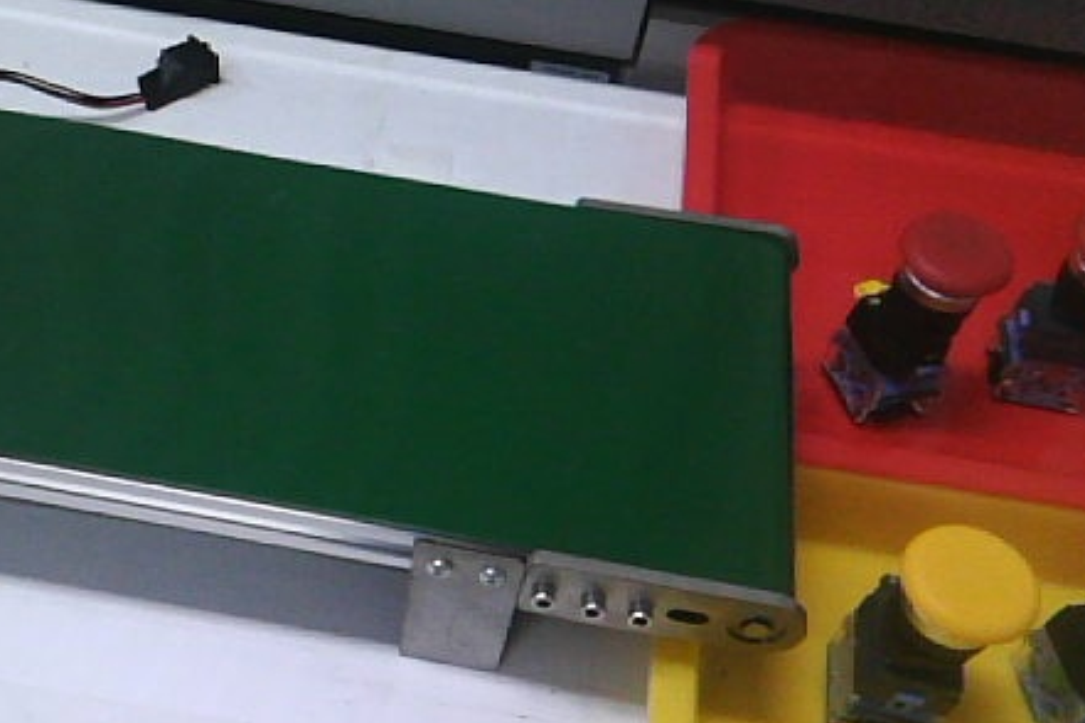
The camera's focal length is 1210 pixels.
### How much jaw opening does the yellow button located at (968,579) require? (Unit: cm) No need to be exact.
4 cm

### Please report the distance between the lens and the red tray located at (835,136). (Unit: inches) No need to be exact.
22 in

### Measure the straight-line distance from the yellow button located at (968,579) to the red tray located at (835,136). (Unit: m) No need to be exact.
0.30 m

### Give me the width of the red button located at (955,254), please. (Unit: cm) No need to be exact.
4 cm

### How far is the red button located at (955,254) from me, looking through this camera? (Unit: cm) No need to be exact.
42 cm

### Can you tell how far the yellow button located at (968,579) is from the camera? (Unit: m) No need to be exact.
0.34 m

